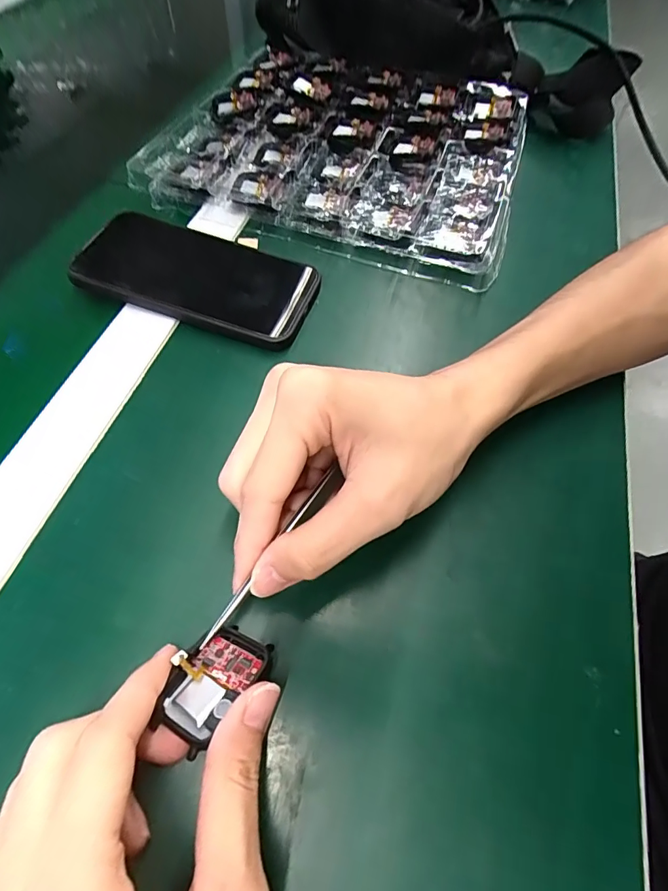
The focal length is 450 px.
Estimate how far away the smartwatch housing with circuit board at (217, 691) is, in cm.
18.8
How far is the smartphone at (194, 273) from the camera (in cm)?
31.6
